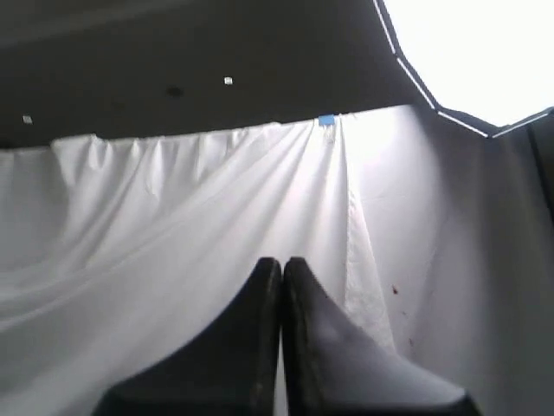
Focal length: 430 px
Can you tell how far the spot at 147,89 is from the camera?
I'd estimate 415.9 cm.

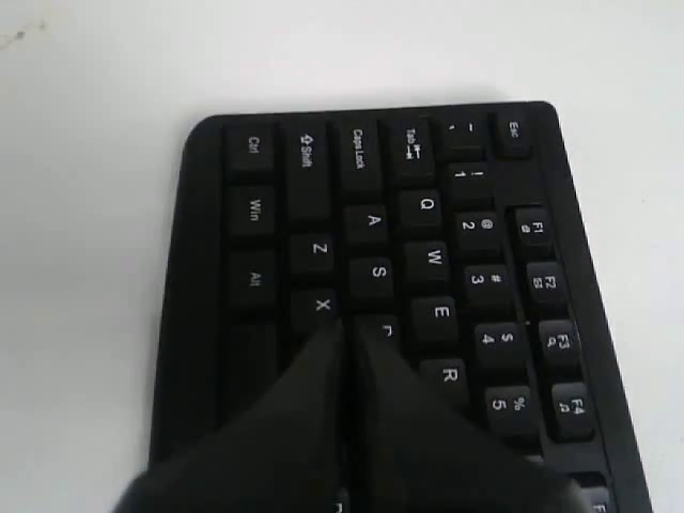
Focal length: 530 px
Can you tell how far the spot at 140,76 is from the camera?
I'd estimate 21.6 cm.

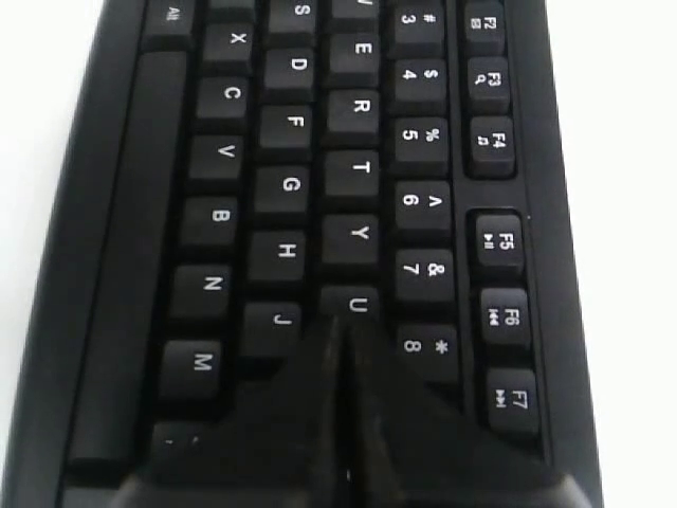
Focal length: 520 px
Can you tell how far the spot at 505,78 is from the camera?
I'd estimate 14.7 cm.

